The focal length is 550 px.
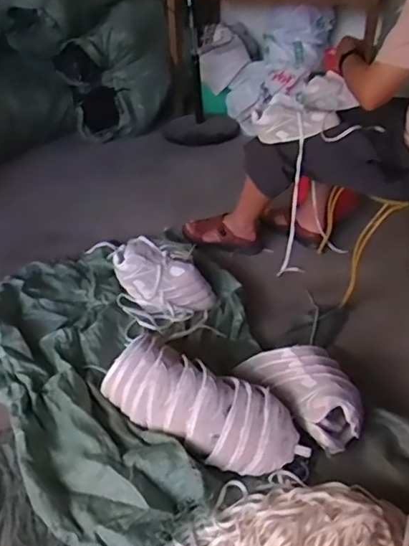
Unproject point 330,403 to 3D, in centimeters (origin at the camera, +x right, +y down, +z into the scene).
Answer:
(24.3, 25.1, 106.7)

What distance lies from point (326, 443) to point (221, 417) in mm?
217

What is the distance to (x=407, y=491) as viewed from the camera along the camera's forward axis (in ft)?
3.526

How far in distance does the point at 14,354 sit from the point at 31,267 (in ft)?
1.548

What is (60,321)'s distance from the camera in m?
1.492

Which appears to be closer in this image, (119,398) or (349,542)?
(349,542)

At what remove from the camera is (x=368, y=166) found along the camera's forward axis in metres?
1.421

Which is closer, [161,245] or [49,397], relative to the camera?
[49,397]

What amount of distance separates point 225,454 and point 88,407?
1.039ft

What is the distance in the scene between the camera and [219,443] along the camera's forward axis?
41.58 inches

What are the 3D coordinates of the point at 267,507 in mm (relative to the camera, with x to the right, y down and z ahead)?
(108, 398, 951)

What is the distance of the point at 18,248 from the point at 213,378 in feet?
4.040

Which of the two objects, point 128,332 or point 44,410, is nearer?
point 44,410

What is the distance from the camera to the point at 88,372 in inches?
51.95

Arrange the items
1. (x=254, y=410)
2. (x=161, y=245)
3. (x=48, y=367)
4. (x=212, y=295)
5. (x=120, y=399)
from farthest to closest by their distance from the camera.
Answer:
1. (x=161, y=245)
2. (x=212, y=295)
3. (x=48, y=367)
4. (x=120, y=399)
5. (x=254, y=410)

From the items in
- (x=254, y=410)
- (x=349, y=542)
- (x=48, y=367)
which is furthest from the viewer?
(x=48, y=367)

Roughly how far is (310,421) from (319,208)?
90.9cm

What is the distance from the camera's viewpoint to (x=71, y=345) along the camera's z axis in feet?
4.639

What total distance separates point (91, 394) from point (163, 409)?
0.698 feet

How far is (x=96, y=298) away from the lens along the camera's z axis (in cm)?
163.6

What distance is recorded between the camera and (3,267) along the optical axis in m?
1.977

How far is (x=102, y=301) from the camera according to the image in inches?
63.69

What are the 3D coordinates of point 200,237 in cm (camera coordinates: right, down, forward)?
(-1.5, -12.8, 197.1)
